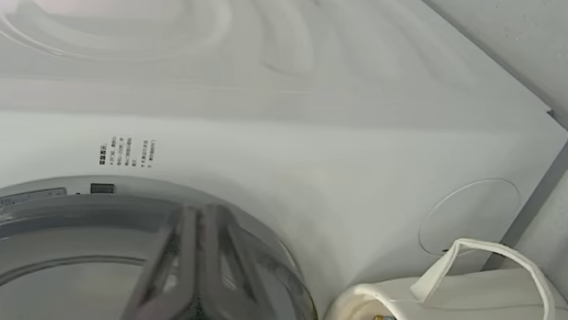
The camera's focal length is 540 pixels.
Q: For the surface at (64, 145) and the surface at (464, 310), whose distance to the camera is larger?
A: Between the surface at (64, 145) and the surface at (464, 310), the greater distance from the camera belongs to the surface at (464, 310).
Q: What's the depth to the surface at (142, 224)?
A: In camera coordinates, the surface at (142, 224) has a depth of 17.4 inches.
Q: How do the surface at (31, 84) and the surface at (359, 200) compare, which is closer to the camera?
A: Comparing the surface at (31, 84) and the surface at (359, 200), the smaller distance from the camera belongs to the surface at (31, 84).
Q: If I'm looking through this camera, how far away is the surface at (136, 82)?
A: In this image, the depth of the surface at (136, 82) is roughly 18.2 inches.
